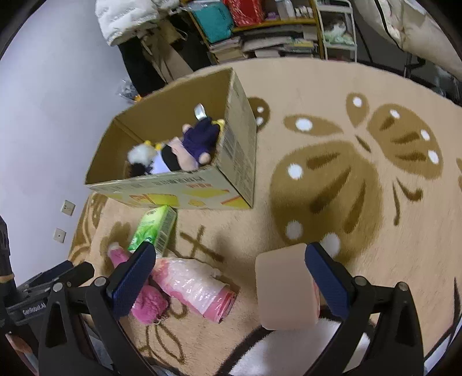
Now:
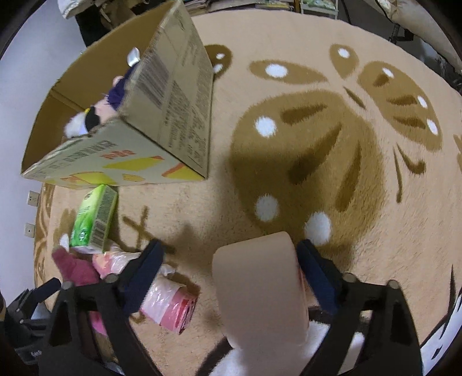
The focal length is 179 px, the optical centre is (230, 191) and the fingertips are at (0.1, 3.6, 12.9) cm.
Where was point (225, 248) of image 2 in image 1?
[264, 254]
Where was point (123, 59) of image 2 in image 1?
[188, 109]
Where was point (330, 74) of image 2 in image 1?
[344, 125]
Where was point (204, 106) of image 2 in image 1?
[251, 154]
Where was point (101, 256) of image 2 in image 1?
[159, 260]
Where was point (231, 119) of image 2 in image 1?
[270, 164]
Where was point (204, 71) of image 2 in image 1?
[251, 128]
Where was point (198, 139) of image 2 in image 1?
[249, 179]
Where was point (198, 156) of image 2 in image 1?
[248, 191]
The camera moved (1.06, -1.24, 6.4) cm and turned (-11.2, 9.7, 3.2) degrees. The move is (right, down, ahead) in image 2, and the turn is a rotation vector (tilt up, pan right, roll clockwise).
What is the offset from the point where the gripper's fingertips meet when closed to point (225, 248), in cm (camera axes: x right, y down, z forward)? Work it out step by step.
Match in image 1: (264, 254)
Lens distortion: small
Corrected for the turn = (264, 254) rotated by (11.2, -9.7, -3.2) degrees = (235, 215)
Parallax in y = 215 - 248 = -33 px
Pixels from centre = 215 - 191 = 24 px
Depth = (focal length × move down - pixels from centre × move ahead) / parallax = (179 × (-1.24) - 24 × 6.4) / (-33) = (-221.96 - 153.6) / (-33) = -375.56 / (-33) = 11.4 cm
Right of the camera = (x - centre x) × depth / focal length = (225 - 230) × 11.4 / 179 = -0.3 cm
Down from the camera = (y - centre y) × depth / focal length = (248 - 191) × 11.4 / 179 = 3.6 cm
From the fingertips = (right, down, depth) - fingertips = (-0.3, 3.6, 11.4) - (0.1, 3.6, 12.9) = (-0.4, 0.0, -1.5) cm
Between the fingers? yes
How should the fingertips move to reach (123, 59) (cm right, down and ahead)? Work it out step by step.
Match in image 1: (188, 109)
Lens distortion: too large to triangulate
Depth by eye ≈ 13.8 cm
Right of the camera ≈ -12.7 cm
Down from the camera ≈ -15.7 cm
From the fingertips = (right, down, depth) - fingertips = (-12.7, -15.7, 13.8) - (0.1, 3.6, 12.9) = (-12.8, -19.3, 0.9) cm
Between the fingers? no
